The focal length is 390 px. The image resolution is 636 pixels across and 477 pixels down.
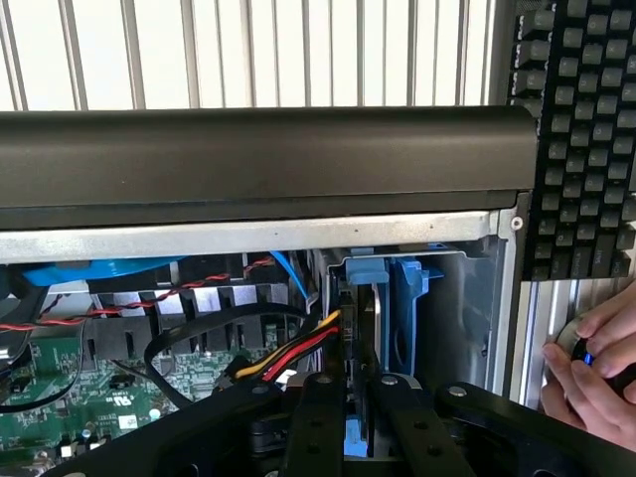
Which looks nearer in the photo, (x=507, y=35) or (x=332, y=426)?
(x=332, y=426)

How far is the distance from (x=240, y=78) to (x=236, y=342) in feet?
0.63

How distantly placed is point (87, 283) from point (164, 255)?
0.10 m

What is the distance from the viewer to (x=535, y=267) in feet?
1.00

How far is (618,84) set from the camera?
11.18 inches

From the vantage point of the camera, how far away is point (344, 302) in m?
0.17

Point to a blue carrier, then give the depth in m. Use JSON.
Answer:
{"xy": [402, 308], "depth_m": 0.202}

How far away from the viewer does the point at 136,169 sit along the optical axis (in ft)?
0.41

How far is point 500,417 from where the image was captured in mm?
89

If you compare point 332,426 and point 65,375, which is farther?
point 65,375

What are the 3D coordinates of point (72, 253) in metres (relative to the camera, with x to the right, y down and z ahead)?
(-0.083, 0.004, 0.131)

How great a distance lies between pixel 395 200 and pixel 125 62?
24.4cm

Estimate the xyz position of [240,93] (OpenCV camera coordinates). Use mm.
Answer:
(-58, -112, 292)

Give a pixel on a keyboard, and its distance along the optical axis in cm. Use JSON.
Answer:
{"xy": [581, 139], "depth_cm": 28.9}

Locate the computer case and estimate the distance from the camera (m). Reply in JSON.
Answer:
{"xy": [248, 234], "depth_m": 0.136}

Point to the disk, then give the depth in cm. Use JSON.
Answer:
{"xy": [366, 328], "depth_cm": 17.2}

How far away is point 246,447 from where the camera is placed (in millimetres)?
96

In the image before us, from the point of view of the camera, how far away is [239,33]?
0.930 feet

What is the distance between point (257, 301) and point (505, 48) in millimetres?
262

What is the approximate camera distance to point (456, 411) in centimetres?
9.5

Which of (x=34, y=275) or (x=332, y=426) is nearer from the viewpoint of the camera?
(x=332, y=426)
